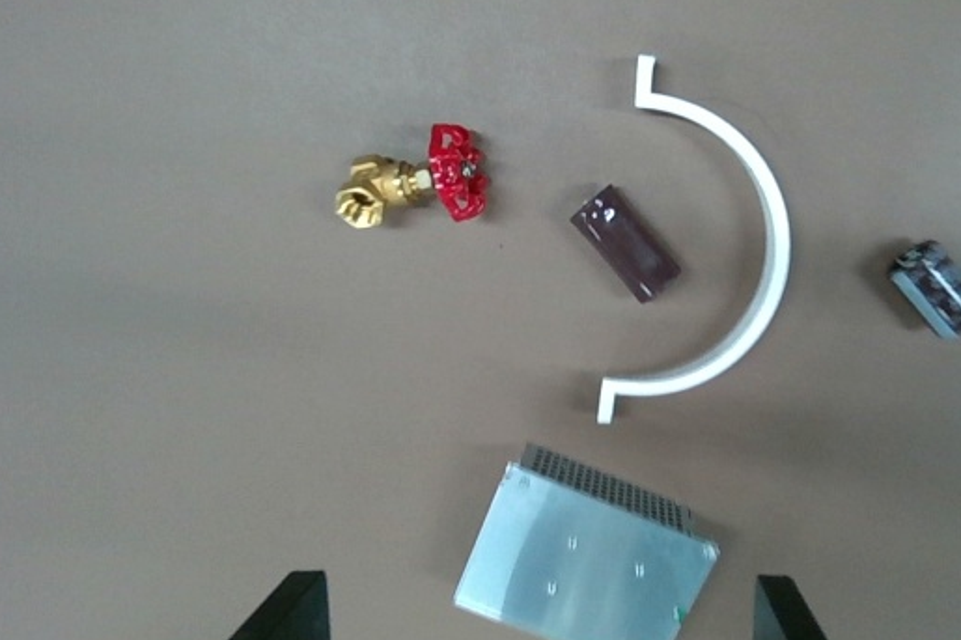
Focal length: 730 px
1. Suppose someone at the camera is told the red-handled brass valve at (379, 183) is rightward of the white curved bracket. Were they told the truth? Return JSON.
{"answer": "no"}
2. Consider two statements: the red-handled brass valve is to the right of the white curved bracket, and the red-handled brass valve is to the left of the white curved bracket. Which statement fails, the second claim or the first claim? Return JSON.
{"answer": "the first claim"}
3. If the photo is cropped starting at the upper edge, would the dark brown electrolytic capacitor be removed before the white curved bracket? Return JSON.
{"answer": "yes"}
